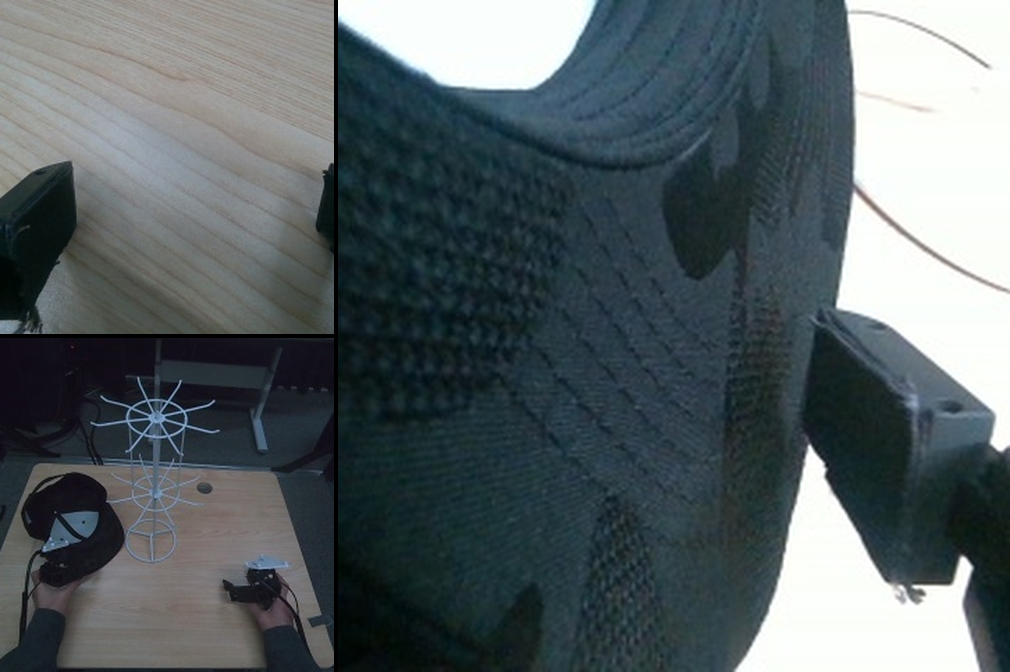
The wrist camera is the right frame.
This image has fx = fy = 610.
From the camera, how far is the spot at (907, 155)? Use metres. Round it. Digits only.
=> 0.20
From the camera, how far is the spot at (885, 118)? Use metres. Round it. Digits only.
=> 0.20
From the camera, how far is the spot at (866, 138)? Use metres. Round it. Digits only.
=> 0.19
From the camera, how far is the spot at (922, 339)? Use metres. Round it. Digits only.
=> 0.16
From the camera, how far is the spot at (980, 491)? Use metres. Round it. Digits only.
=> 0.08
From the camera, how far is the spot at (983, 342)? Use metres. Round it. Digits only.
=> 0.17
